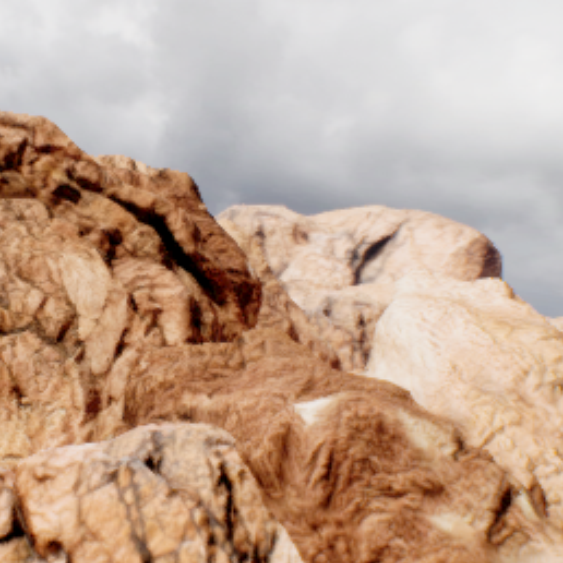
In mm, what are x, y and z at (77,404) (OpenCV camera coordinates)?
(-10619, 6459, 34919)

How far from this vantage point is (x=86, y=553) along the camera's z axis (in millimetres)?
26560

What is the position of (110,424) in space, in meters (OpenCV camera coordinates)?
(-8.60, 7.16, 33.89)

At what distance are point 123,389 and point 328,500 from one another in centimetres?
1360

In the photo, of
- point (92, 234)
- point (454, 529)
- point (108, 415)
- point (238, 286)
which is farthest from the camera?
point (238, 286)

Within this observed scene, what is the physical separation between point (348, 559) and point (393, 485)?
345cm

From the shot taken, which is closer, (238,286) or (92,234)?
(92,234)

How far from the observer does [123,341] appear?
39.0 meters

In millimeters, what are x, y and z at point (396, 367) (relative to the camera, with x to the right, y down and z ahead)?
(5838, 4800, 41605)

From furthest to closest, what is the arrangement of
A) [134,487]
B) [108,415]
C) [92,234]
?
1. [92,234]
2. [108,415]
3. [134,487]

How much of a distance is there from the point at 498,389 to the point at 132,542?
2048cm

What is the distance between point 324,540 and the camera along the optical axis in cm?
2915

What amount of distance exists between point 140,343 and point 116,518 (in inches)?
549

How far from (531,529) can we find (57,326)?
23305 mm

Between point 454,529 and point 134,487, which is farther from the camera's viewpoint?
point 454,529

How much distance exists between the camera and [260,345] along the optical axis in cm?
3951

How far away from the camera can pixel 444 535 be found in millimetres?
29444

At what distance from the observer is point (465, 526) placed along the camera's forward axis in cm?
2966

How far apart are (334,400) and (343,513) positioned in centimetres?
447

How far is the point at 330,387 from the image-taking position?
32.7m

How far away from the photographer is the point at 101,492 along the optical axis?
90.8 ft

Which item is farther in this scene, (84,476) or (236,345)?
(236,345)

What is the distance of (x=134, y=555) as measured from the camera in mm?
26673
